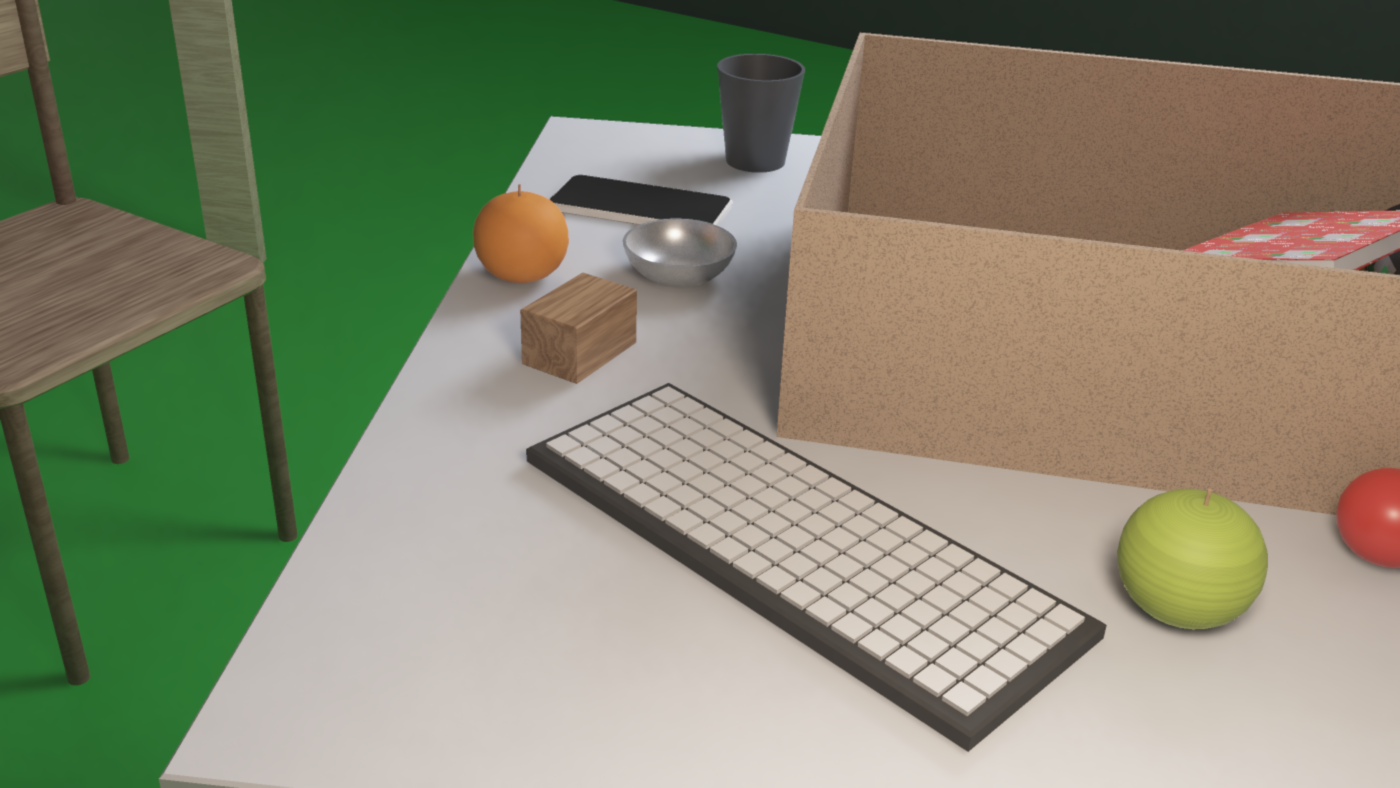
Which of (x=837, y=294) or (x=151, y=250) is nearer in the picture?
(x=837, y=294)

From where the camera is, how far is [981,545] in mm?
871

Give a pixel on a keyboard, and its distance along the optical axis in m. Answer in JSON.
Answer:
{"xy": [824, 560], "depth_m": 0.824}

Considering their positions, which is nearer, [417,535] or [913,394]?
[417,535]

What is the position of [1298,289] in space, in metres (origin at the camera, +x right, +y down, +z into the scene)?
(0.360, -0.063, 0.843)

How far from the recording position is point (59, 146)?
2.03 metres

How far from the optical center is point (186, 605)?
2008 mm

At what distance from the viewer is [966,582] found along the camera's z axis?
2.662 ft

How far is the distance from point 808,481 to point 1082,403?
0.19 meters

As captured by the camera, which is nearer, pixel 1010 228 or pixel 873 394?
pixel 873 394

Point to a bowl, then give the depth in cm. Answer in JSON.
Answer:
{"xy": [679, 250], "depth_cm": 120.4}

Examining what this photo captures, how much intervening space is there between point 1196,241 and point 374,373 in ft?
5.58

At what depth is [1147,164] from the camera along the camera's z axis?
1.22 metres

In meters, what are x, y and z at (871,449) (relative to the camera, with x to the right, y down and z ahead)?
(0.117, 0.038, 0.960)

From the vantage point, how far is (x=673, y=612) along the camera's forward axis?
31.70 inches

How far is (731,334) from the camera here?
3.595 ft

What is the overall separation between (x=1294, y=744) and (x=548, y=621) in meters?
0.41

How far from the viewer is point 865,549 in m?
0.83

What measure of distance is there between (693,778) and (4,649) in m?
1.55
